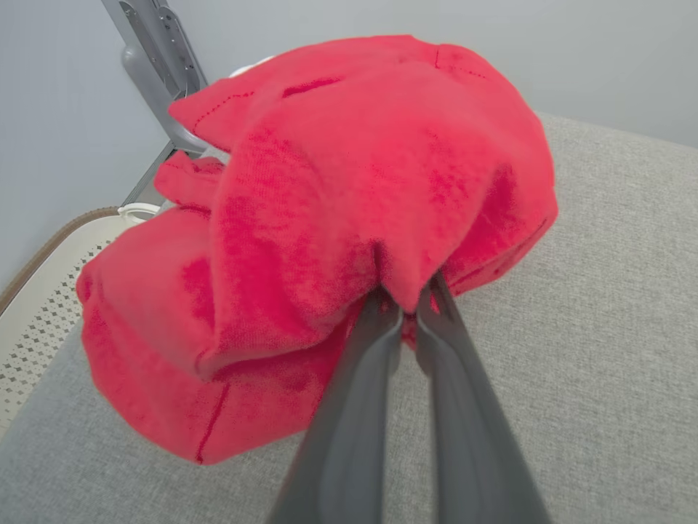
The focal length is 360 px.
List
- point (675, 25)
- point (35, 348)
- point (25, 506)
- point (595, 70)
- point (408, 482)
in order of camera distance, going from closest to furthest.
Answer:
point (408, 482) → point (25, 506) → point (675, 25) → point (595, 70) → point (35, 348)

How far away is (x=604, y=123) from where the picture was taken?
505mm

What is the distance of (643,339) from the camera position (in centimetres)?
16.7

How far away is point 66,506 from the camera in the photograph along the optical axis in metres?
0.169

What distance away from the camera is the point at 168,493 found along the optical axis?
6.45 inches

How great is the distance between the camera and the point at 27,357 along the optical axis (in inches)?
19.33

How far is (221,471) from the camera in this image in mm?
164

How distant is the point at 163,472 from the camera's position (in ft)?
0.552

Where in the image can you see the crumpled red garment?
(363, 181)

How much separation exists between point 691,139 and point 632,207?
18.03 inches

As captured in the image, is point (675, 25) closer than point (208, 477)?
No

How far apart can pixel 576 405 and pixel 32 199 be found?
61.5 centimetres

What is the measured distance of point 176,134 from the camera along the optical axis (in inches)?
26.54

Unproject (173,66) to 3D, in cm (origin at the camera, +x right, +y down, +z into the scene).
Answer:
(-31.4, -35.2, 65.7)

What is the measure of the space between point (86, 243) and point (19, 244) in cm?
7.4

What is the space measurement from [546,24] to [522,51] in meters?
0.045

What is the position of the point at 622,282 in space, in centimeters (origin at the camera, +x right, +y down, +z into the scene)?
(15.5, 1.2, 18.4)

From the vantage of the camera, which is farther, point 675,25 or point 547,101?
point 547,101
